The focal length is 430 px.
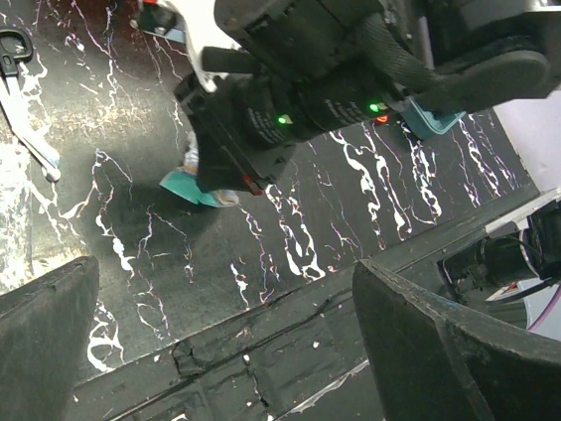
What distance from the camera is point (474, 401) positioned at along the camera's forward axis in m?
0.082

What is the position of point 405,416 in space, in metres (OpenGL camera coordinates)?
(0.031, -0.052, -0.111)

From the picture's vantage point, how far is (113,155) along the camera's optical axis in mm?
366

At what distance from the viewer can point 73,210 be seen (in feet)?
1.087

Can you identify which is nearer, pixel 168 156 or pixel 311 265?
pixel 168 156

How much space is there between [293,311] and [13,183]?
273mm

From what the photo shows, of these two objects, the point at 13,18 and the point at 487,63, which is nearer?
the point at 487,63

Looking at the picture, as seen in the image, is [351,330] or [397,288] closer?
[397,288]

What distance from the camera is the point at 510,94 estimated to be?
21.3 cm

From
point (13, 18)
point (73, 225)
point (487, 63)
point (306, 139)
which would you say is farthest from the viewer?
point (13, 18)

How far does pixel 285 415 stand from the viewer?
375 mm

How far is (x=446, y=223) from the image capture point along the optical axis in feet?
1.959

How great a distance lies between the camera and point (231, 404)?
0.356 meters

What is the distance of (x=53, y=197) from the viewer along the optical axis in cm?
32.6

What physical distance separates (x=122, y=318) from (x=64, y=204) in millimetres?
104

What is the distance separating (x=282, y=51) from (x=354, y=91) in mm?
50

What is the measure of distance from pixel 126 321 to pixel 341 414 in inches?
8.72

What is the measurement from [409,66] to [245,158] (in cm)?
13.0

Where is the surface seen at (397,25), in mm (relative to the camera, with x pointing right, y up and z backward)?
(53, 85, -205)

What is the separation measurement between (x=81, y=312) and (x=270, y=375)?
0.287m

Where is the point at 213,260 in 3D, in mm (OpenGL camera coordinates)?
(-62, -46, -388)

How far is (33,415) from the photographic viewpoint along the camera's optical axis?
0.310 feet

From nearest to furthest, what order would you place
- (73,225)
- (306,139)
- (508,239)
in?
(306,139) < (73,225) < (508,239)
